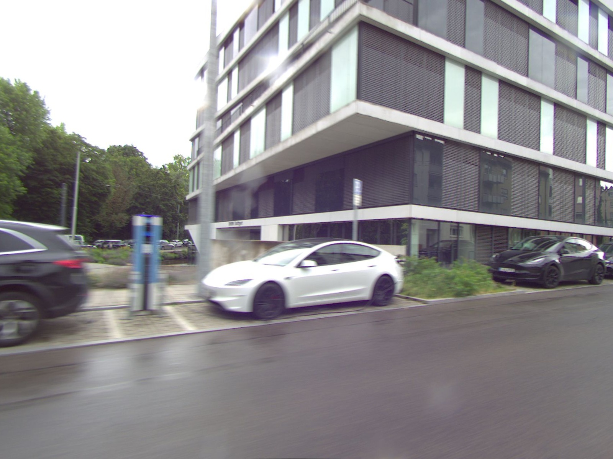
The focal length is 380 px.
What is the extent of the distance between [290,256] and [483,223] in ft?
49.4

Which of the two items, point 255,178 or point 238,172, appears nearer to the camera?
point 238,172

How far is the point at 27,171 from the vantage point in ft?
155

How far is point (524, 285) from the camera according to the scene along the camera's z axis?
38.0ft

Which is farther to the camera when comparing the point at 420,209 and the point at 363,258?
the point at 420,209

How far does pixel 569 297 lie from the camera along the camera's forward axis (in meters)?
9.53

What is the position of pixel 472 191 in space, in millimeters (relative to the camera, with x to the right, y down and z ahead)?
(8044, -1791, 18534)

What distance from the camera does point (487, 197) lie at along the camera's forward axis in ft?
62.2

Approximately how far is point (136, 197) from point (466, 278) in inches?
2711

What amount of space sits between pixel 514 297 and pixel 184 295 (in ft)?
25.4

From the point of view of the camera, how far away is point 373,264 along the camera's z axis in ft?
27.2

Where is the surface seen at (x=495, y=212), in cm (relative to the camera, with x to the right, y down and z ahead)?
(934, -79, 1892)

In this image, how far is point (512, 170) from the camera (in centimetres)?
2044

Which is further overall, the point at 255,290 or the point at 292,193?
the point at 292,193

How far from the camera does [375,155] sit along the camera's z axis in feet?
58.9

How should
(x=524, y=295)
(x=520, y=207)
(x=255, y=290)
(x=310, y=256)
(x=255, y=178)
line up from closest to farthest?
(x=255, y=290), (x=310, y=256), (x=524, y=295), (x=520, y=207), (x=255, y=178)

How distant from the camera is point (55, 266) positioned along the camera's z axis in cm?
524

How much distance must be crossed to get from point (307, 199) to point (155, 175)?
5309 cm

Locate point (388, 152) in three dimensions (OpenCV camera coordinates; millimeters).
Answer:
(3695, -3342, 17208)

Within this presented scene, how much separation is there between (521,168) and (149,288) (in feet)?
68.0

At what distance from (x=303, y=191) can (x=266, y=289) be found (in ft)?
55.3

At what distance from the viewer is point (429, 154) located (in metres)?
16.7

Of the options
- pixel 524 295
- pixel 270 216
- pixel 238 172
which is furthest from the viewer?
pixel 238 172
